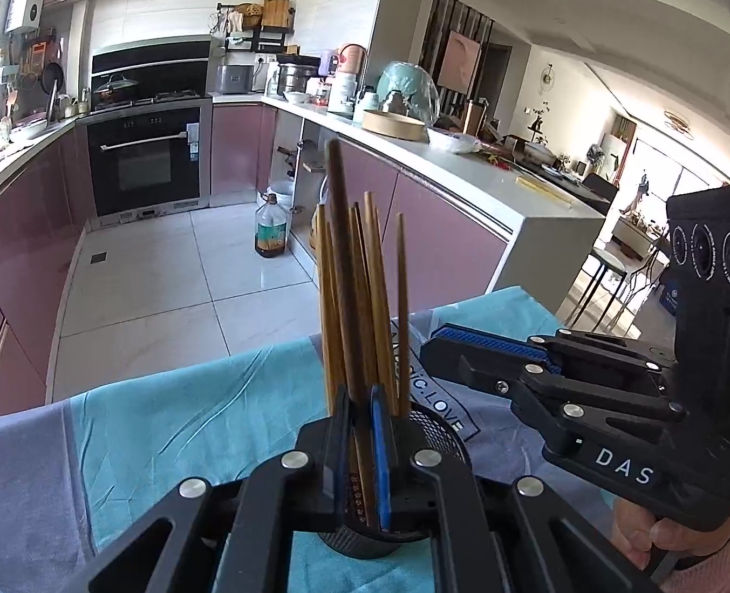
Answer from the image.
Report the depth value at the cloth at (167, 421). [m]

0.26 m

How much farther than the surface at (268, 106) is the surface at (510, 145) from the camera? [m]

0.30 m

Can you estimate how far the surface at (243, 249) is from the cloth at (167, 421)? [m]

1.65 m

Not the pixel distance, the real one: how far is the surface at (510, 145) from the surface at (268, 106)? [m]

1.70 m

How far from the camera would you say the surface at (221, 274) is? [m]

1.57 m

Compare the surface at (286, 366) with the surface at (243, 249): which one is closer to the camera?

the surface at (286, 366)

Need to know if the surface at (445, 251) is further from the camera than the surface at (561, 141).

no

